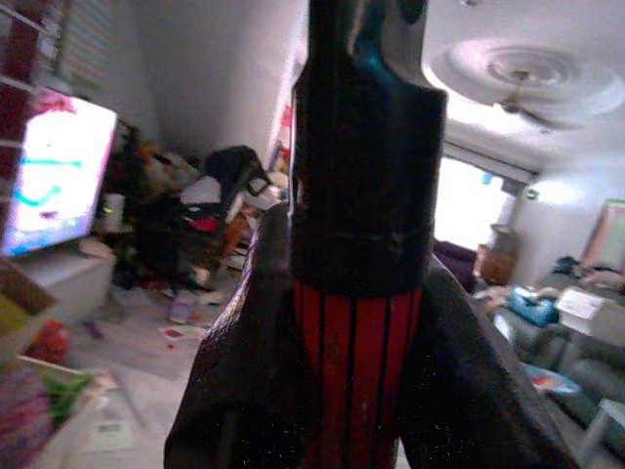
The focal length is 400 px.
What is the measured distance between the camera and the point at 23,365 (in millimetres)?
775

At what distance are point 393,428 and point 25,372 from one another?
0.915 meters

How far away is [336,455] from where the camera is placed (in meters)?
0.067

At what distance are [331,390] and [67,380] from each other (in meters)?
1.054

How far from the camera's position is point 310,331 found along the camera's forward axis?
6.2 centimetres

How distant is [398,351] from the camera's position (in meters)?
0.062

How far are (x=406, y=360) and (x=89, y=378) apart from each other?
1.067 metres

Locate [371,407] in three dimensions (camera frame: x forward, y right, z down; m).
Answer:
(0.064, 0.009, 0.028)

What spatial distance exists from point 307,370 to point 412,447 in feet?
0.067

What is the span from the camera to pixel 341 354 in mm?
61

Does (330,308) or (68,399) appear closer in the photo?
(330,308)

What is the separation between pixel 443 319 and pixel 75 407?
0.997 m

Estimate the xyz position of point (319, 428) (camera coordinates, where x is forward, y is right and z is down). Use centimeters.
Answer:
(6.6, 0.1, 3.2)

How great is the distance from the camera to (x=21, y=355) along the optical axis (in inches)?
32.27

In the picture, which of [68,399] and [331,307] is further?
[68,399]

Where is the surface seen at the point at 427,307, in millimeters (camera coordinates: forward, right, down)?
(65, 18, 12)

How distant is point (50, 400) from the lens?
0.831 meters

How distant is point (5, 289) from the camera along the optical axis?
33.93 inches

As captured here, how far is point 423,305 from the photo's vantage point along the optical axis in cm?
6.6

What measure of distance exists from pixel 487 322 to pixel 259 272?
39 millimetres
